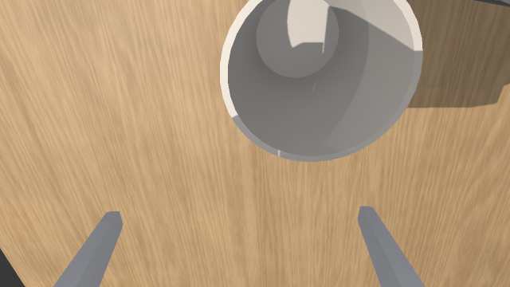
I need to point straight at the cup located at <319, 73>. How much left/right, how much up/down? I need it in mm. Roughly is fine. right 46 mm and up 17 mm
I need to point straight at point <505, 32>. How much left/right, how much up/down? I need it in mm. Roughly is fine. right 154 mm and up 39 mm
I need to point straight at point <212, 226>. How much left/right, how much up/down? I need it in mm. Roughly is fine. left 27 mm and down 113 mm
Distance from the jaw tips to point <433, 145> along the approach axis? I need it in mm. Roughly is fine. 106 mm
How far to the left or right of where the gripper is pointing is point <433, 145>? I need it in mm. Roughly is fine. right 133 mm
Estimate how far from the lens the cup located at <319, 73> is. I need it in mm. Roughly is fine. 193 mm
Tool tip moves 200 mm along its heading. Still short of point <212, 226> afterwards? nope
